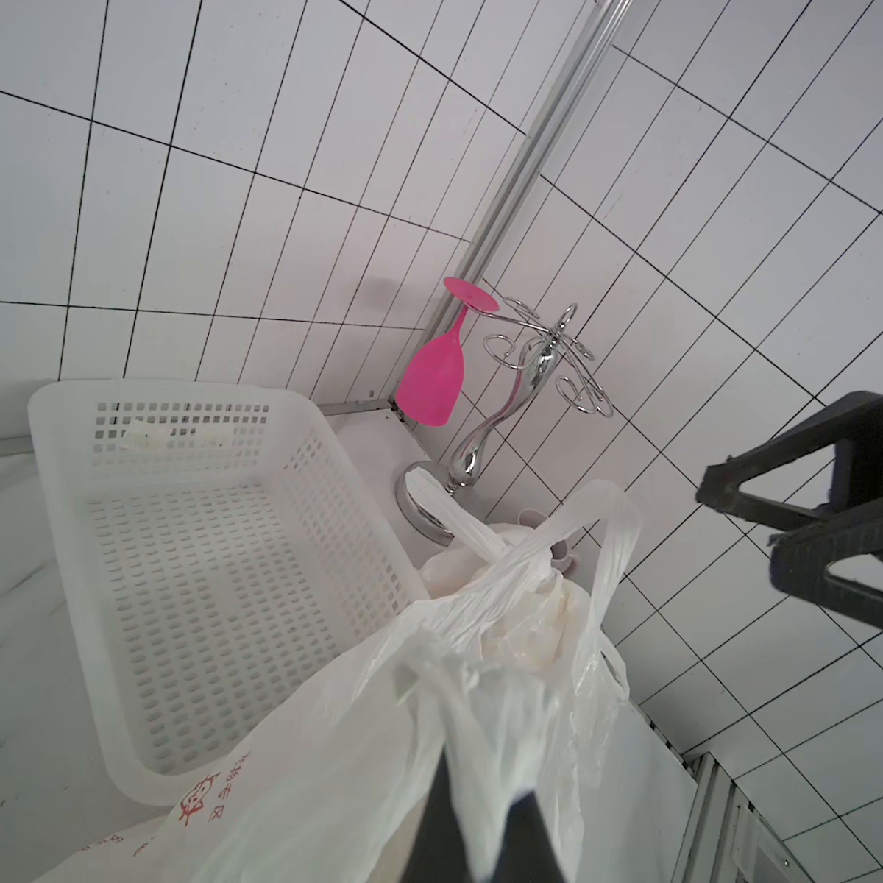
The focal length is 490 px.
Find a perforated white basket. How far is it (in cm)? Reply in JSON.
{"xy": [230, 556], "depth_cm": 51.1}
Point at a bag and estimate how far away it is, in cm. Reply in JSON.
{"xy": [491, 675], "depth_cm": 8.6}
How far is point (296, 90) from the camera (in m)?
0.47
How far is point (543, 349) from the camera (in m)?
0.63
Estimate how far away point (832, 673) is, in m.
0.58
